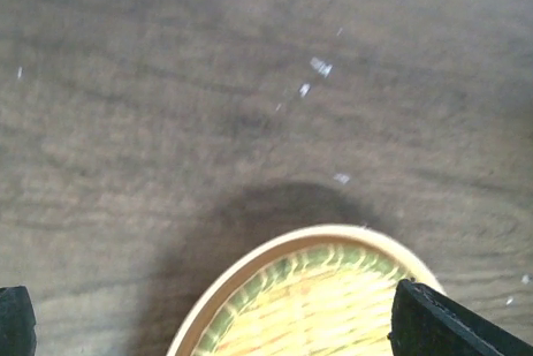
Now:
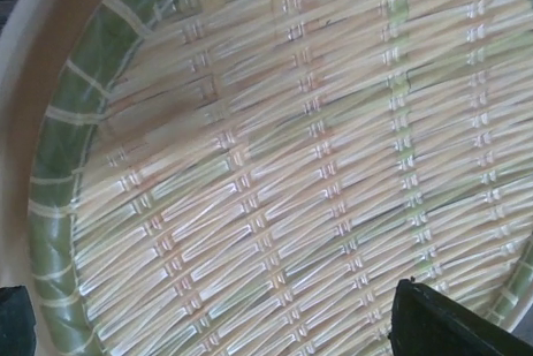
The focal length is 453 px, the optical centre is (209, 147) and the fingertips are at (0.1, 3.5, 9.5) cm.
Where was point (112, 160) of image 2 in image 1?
out of view
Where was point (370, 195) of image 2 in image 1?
out of view
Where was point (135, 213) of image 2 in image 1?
out of view
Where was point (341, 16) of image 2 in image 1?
[320, 310]
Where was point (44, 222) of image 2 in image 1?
out of view
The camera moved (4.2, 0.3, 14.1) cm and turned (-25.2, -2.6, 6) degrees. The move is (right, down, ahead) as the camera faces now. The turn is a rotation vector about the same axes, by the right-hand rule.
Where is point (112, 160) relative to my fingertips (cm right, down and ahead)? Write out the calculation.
Same point in image 1: out of view, so can't triangulate
Estimated depth ≈ 10.4 cm
Right of the camera = (x − centre x) × depth ÷ focal length = (112 − 209) × 10.4 ÷ 453 = -2.2 cm
Down from the camera = (y − centre y) × depth ÷ focal length = (160 − 147) × 10.4 ÷ 453 = 0.3 cm
From the fingertips = (right, down, depth) − fingertips = (-2.2, 0.3, 10.4) − (0.1, 3.5, 9.5) = (-2.3, -3.2, 0.9) cm
Would the fingertips close on that exact spot? no
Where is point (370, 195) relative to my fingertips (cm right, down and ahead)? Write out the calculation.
Same point in image 1: out of view, so can't triangulate
Estimated depth ≈ 14.4 cm
Right of the camera = (x − centre x) × depth ÷ focal length = (370 − 209) × 14.4 ÷ 453 = 5.1 cm
Down from the camera = (y − centre y) × depth ÷ focal length = (195 − 147) × 14.4 ÷ 453 = 1.5 cm
From the fingertips = (right, down, depth) − fingertips = (5.1, 1.5, 14.4) − (0.1, 3.5, 9.5) = (5.0, -2.0, 4.9) cm
Would the fingertips close on that exact spot? no
